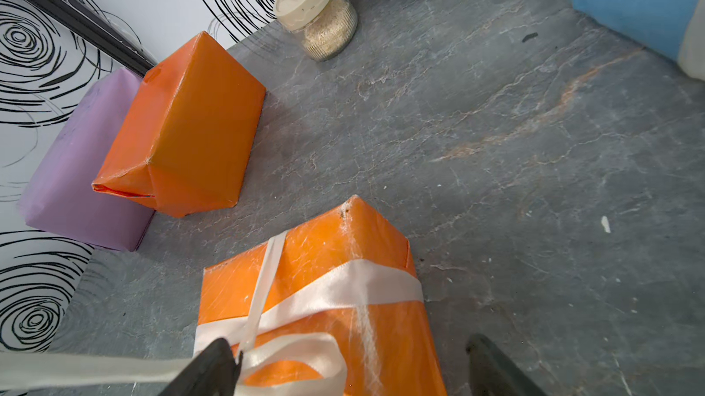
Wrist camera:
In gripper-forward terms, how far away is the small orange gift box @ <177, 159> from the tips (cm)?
22.1 centimeters.
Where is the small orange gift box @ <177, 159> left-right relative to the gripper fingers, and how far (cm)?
Left by 18.3 centimeters.
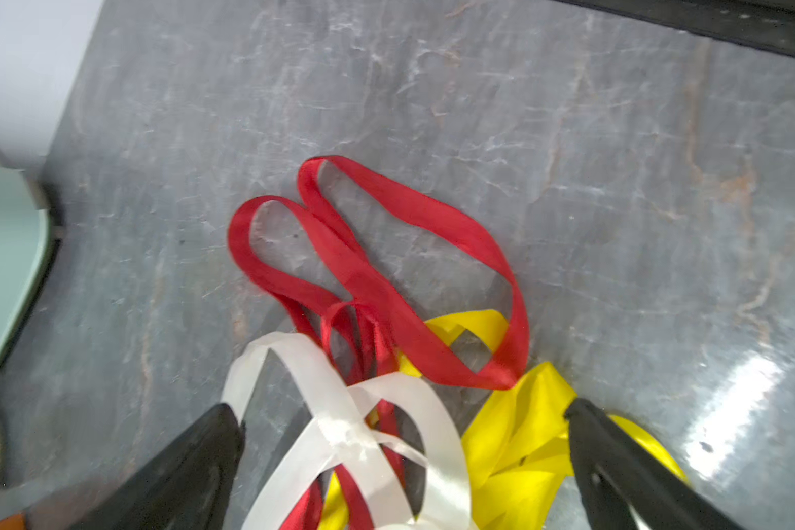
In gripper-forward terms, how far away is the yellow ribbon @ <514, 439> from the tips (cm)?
3.1 centimeters.
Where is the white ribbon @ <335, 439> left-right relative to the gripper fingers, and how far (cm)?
Left by 3.3 centimeters.
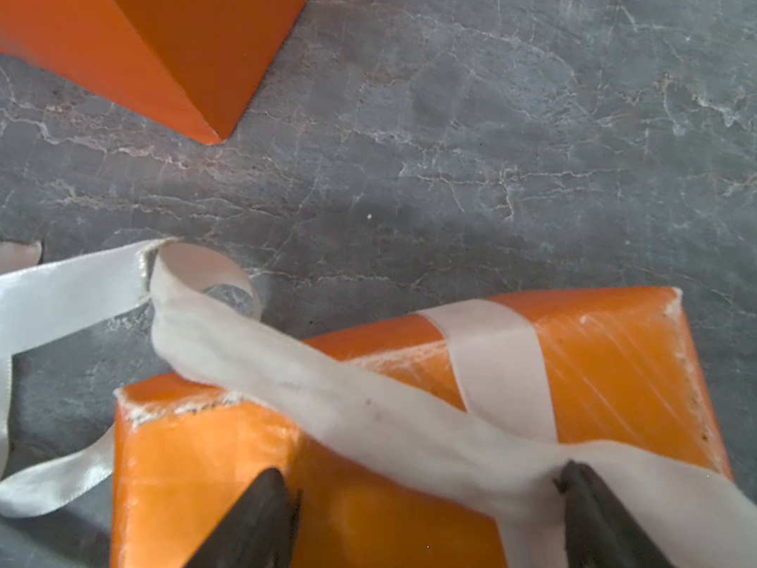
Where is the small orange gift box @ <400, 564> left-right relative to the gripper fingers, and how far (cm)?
Left by 0.6 centimeters.
